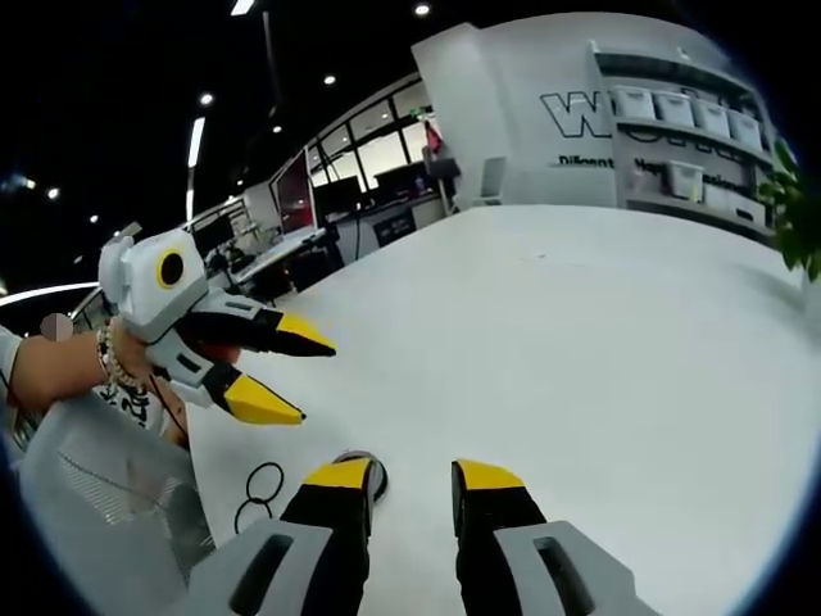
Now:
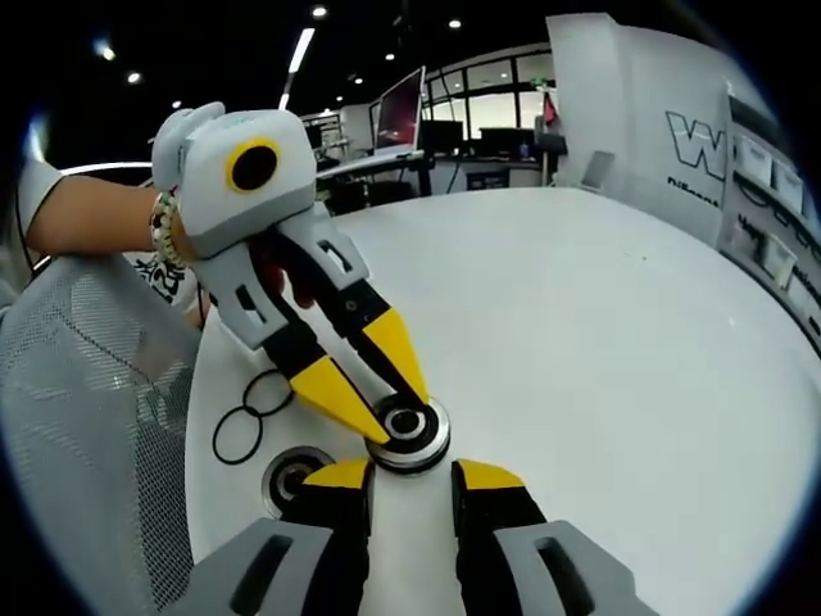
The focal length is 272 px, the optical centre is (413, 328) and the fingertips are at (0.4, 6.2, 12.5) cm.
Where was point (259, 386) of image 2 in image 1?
[256, 478]
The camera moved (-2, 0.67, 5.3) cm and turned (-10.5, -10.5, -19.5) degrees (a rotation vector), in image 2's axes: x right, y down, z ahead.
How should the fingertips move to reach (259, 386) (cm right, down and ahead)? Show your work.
In image 1: (256, 478)
Lens distortion: too large to triangulate
Depth: about 17.2 cm
Right of the camera: about -11.2 cm
Down from the camera: about 4.2 cm
From the fingertips = (right, down, depth) - fingertips = (-11.2, 4.2, 17.2) - (0.4, 6.2, 12.5) = (-11.6, -2.0, 4.7) cm
Would closing now pinch that exact spot? no
